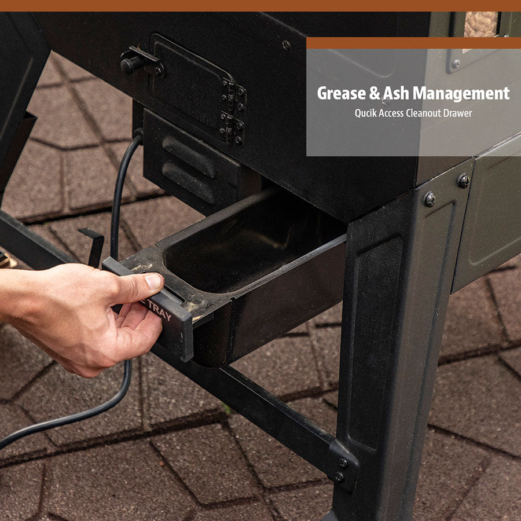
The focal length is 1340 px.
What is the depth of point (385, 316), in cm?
148.4
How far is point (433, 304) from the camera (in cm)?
151.1
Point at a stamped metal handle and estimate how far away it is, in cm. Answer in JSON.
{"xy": [168, 316], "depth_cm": 144.5}
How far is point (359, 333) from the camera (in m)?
1.52
